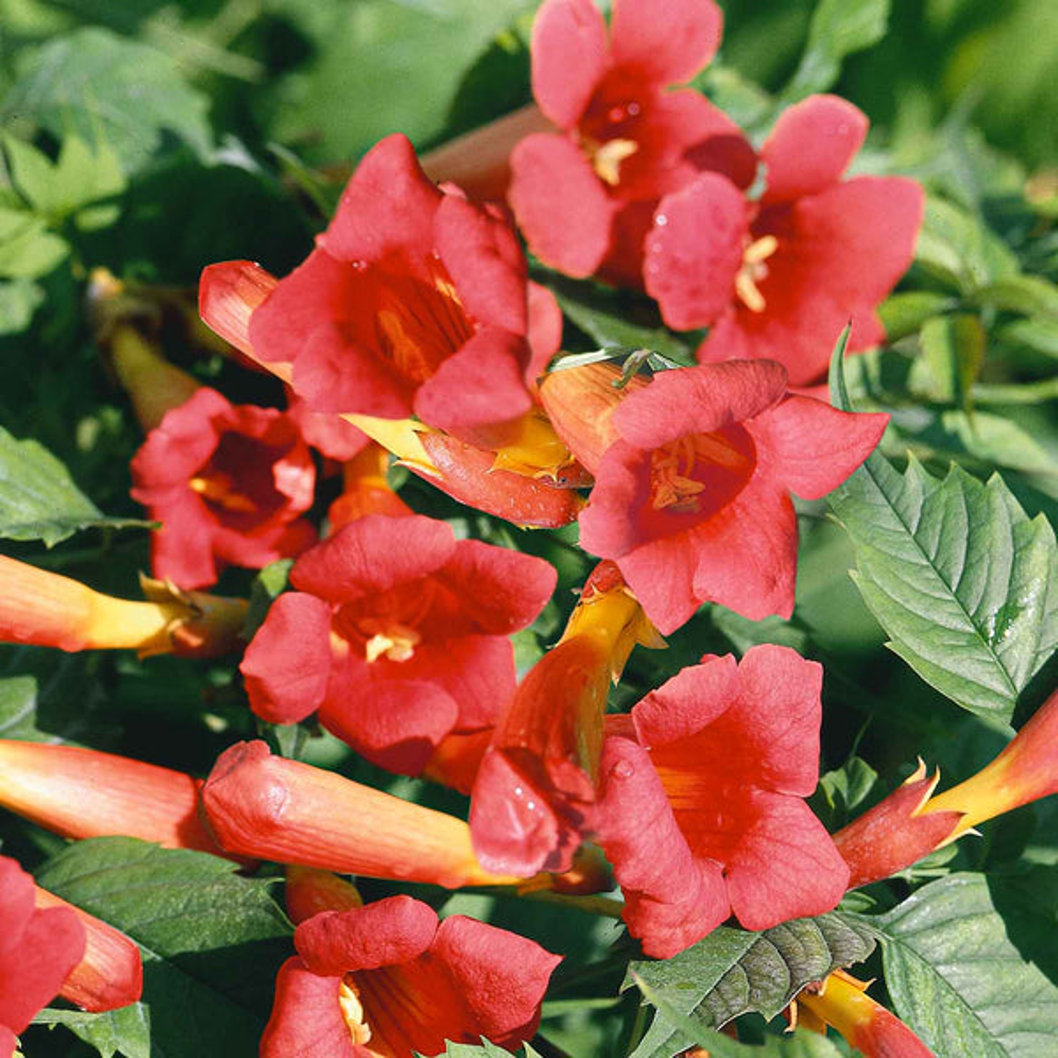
1. The red trumpet flower at pixel (397, 635) less wide than 42 millimeters? Reply YES or NO.
NO
